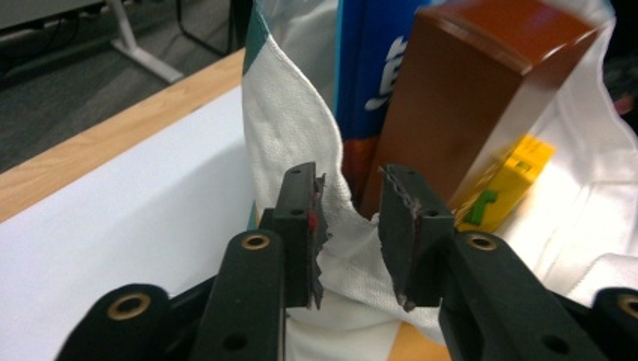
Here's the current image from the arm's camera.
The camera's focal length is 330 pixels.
- Estimate the extra distance from the camera to the surface at (42, 193) compared with the brown carton at pixel (468, 98). (in centimeters)
- 17.6 cm
- Find the depth of the surface at (410, 209). (in centimeters)
- 8.1 cm
- Say how much deeper the surface at (274, 91) sits than the surface at (447, 294). (in centimeters)
- 6.4 cm
- Which sits closer to the camera, the surface at (233, 164) or the surface at (385, 331), in this frame?
- The surface at (385, 331)
- Is the surface at (206, 273) in excess of 20 cm from the lens? (Y/N)
- Y
- How far apart are the surface at (274, 91) and the brown carton at pixel (468, 98) in real space, point to point? (in centimeters)
- 7.8 cm
